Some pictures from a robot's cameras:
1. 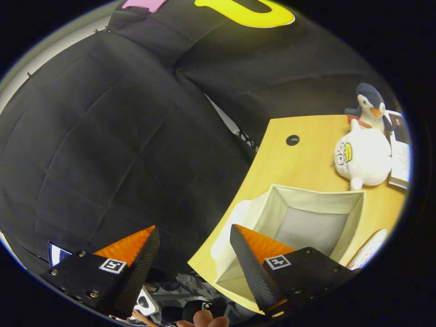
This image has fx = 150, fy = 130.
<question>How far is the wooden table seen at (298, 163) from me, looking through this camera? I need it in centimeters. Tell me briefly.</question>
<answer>45.4 centimeters, roughly.</answer>
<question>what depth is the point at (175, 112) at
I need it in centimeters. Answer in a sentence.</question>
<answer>Its depth is about 77.1 centimeters.</answer>
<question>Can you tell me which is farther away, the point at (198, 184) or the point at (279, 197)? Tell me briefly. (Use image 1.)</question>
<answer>The point at (198, 184), by depth.</answer>
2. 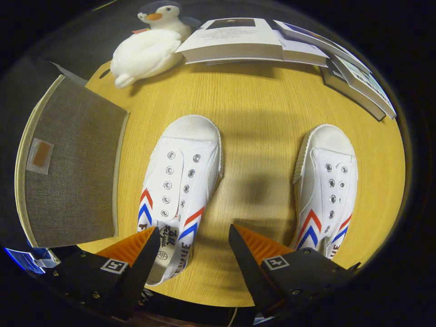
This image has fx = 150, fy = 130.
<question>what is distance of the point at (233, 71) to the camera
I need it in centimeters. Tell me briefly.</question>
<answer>Depth: 20.9 centimeters.</answer>
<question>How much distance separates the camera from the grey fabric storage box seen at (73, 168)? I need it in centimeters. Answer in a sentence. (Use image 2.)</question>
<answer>It's 12.6 centimeters away.</answer>
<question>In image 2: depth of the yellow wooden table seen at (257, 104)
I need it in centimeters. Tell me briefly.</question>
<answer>Around 18.8 centimeters.</answer>
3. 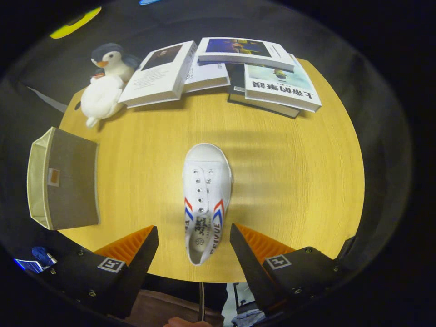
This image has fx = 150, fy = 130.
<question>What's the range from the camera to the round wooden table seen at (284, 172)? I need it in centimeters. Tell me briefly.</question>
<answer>Roughly 28.2 centimeters from the viewpoint.</answer>
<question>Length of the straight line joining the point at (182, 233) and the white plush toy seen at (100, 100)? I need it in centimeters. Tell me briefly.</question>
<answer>42.3 centimeters or so.</answer>
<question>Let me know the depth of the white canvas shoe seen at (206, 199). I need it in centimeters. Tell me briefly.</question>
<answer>Depth: 23.0 centimeters.</answer>
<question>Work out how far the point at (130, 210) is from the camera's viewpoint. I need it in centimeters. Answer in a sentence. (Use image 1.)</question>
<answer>The point at (130, 210) sits about 64.7 centimeters away.</answer>
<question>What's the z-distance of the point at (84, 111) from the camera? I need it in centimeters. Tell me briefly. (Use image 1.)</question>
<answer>Estimated at 49.9 centimeters.</answer>
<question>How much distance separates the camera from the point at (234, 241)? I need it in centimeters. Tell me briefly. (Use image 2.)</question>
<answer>Maybe 12.6 centimeters.</answer>
